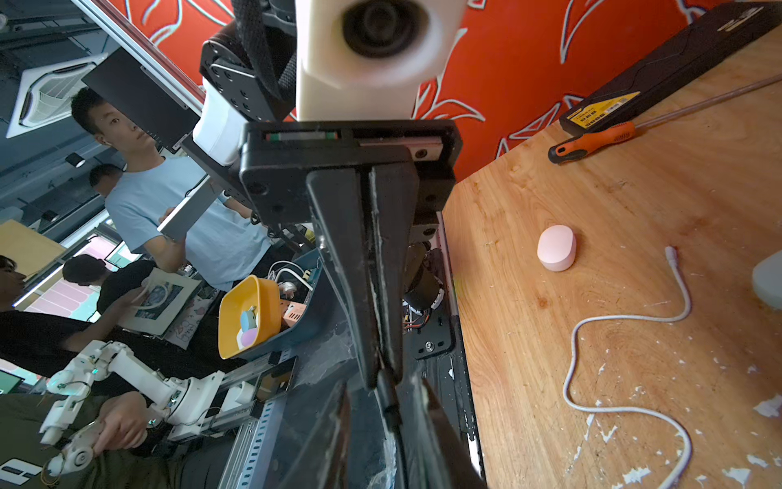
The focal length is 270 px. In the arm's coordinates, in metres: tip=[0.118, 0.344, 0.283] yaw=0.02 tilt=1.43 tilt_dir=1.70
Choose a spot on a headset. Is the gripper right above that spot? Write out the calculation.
Headset: at (556, 248)
Where the gripper would land: (392, 400)
Error right in the picture ≈ 0.101 m
Error up in the picture ≈ 0.235 m
Picture right, in the arm's axes = (cos(yaw), sin(yaw)) = (cos(0.02), sin(0.02)) = (1.000, 0.020)
Picture up, in the arm's axes = (-sin(yaw), cos(yaw)) = (-0.020, 1.000)
Move = error right × picture right + error up × picture up = 0.101 × (1.000, 0.020) + 0.235 × (-0.020, 1.000) = (0.096, 0.237) m
New position = tip + move = (0.118, 0.344) + (0.096, 0.237) = (0.214, 0.581) m
Length of the move = √(0.096² + 0.237²) = 0.256 m
Lined up (within 0.02 m)? 0.256 ≥ 0.02, so no
